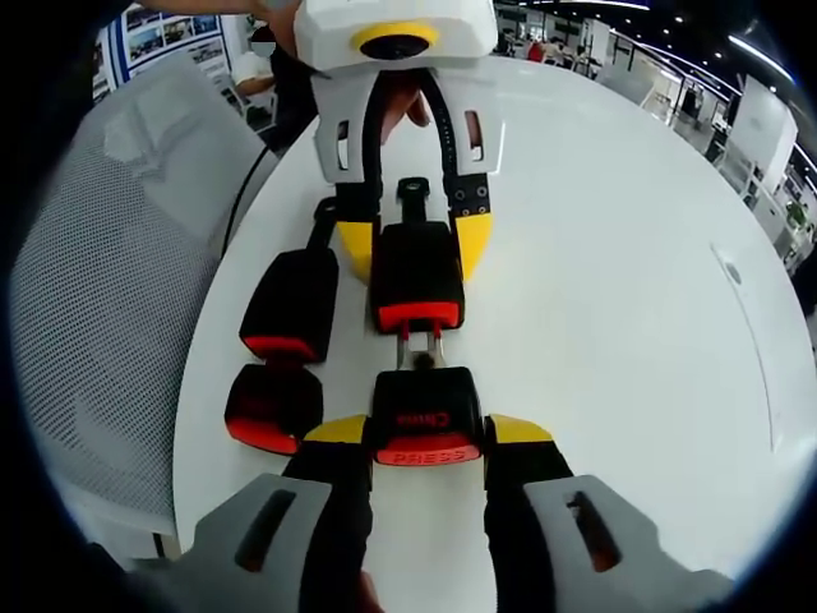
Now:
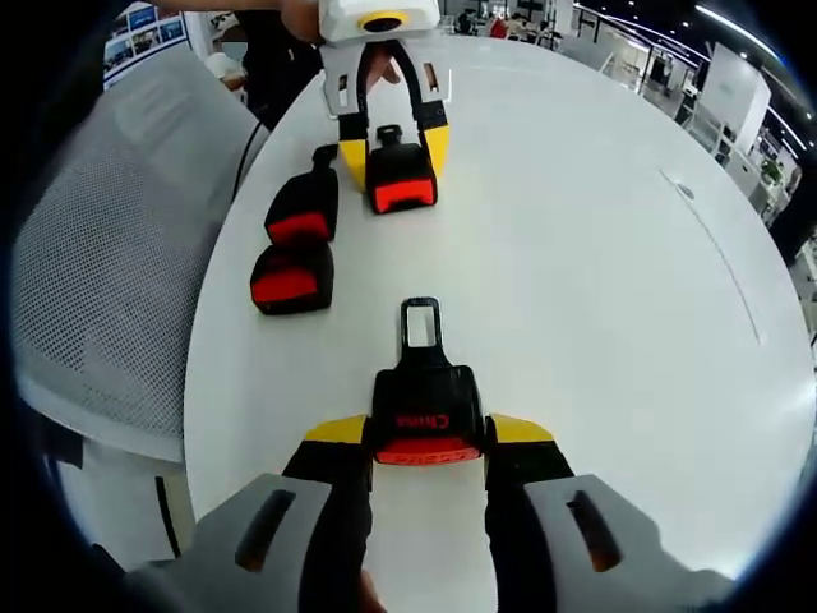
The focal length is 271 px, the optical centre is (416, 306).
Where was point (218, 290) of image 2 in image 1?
[199, 383]
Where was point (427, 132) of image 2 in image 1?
[459, 220]
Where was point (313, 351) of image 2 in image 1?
hidden
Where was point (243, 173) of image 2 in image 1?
[237, 216]
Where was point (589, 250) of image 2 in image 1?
[637, 388]
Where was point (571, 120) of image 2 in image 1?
[626, 176]
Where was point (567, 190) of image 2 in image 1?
[624, 292]
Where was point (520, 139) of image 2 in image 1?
[573, 207]
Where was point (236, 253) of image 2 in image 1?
[219, 338]
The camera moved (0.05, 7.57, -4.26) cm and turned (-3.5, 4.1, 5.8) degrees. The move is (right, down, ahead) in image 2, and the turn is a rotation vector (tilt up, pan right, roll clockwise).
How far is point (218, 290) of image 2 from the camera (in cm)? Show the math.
Match in image 1: (199, 383)
Lens distortion: too large to triangulate
Estimated depth: about 17.8 cm
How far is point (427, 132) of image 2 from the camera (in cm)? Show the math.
Match in image 1: (459, 220)
Lens distortion: too large to triangulate
Estimated depth: about 17.5 cm
